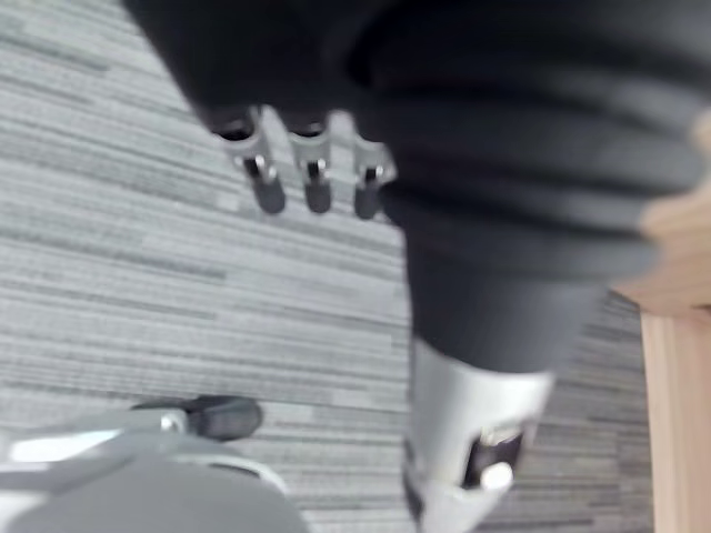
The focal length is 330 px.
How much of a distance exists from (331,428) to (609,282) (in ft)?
2.052

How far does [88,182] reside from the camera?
0.555 meters

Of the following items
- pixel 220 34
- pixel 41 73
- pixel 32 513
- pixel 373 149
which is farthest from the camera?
pixel 41 73

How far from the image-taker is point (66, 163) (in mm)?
550

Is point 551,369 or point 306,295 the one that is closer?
point 551,369

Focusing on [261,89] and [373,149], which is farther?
[373,149]

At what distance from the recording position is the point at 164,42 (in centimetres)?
6.2

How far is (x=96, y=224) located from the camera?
21.48 inches

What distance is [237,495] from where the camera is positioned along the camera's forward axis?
110 mm

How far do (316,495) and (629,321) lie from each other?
906 millimetres

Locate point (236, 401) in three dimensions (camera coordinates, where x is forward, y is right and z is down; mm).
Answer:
(503, -192, 190)

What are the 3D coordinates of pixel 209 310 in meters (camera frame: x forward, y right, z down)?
(0.575, -0.265, 0.062)

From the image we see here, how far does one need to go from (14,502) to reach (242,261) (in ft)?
1.812

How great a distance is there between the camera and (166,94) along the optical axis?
2.067 ft

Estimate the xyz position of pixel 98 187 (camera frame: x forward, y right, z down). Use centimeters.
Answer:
(55.8, -43.9, -14.2)

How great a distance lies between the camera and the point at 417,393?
7.4 cm

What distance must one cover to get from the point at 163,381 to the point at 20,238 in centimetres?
30.3

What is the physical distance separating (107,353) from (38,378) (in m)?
0.088

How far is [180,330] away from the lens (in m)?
0.555

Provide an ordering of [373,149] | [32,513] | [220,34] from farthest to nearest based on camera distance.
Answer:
[373,149] → [32,513] → [220,34]

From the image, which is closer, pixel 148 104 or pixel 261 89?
pixel 261 89

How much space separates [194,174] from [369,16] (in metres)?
0.662

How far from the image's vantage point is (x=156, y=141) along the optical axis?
1.990ft
